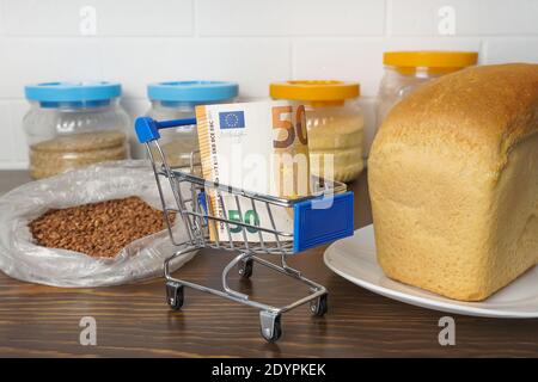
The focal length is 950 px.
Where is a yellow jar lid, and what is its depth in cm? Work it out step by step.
Location: (430, 59)
Opposite edges: (383, 59), (477, 59)
Size in pixels = 477 - 383 = 94 px
Real size ≈ 8.3 cm
Depth = focal length · real size / size in pixels = 950 · 8.3 / 94 = 83.9 cm
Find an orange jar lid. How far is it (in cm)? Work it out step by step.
Location: (315, 90)
Opposite edges: (269, 90), (360, 90)
Size in pixels = 360 - 269 = 91 px
Real size ≈ 7.8 cm
Depth = focal length · real size / size in pixels = 950 · 7.8 / 91 = 81.4 cm
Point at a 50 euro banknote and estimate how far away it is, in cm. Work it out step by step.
Location: (254, 165)
Opposite edges: (252, 241), (254, 103)
Size in pixels = √((254 - 252)² + (241 - 103)²) = 138 px
Real size ≈ 8.7 cm
Depth = focal length · real size / size in pixels = 950 · 8.7 / 138 = 59.9 cm
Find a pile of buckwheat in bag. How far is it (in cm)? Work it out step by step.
Location: (97, 226)
Opposite edges: (32, 233), (173, 217)
Size in pixels = √((173 - 32)² + (233 - 217)²) = 142 px
Real size ≈ 10.4 cm
Depth = focal length · real size / size in pixels = 950 · 10.4 / 142 = 69.6 cm
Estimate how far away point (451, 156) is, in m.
0.595
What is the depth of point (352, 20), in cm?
90.0
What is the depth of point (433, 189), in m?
0.606
